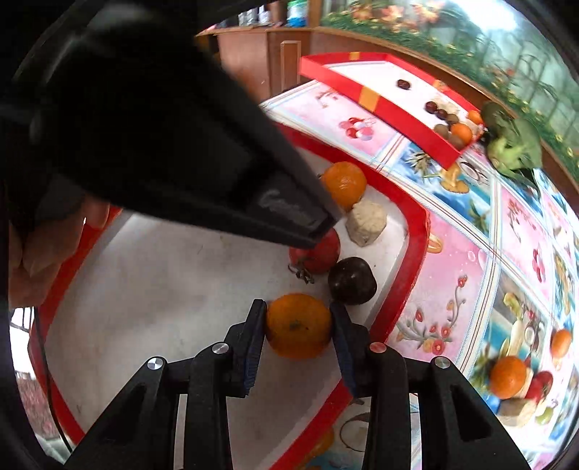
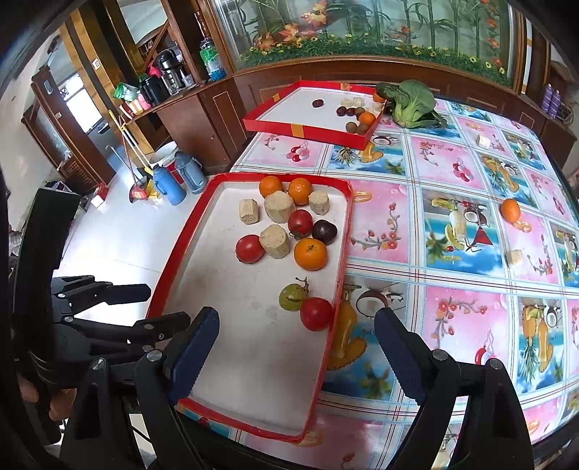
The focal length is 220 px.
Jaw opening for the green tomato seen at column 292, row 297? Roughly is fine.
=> 0.02 m
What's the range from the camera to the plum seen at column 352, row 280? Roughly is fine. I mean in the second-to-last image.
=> 0.12 m
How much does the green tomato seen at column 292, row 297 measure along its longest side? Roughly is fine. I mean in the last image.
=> 0.04 m
